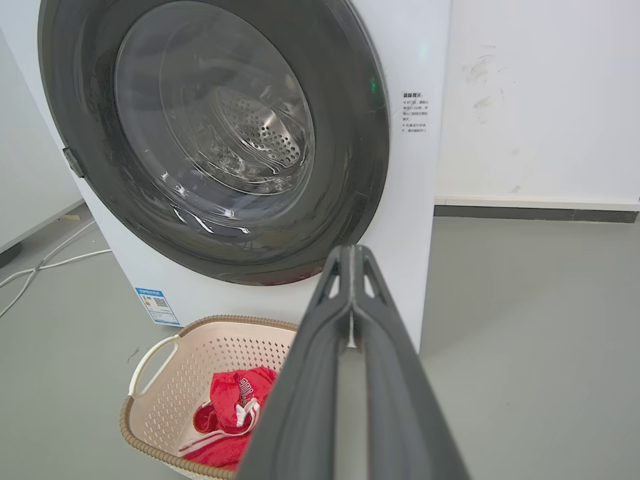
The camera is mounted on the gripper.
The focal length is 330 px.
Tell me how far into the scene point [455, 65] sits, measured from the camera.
Around 0.835m
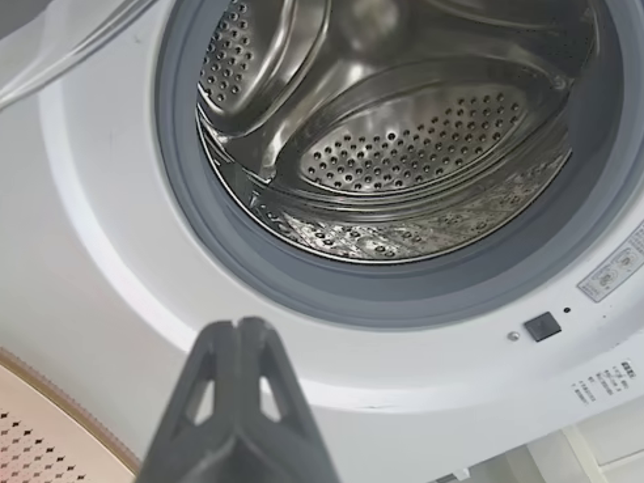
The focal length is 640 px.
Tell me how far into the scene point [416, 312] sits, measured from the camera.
Around 0.539m
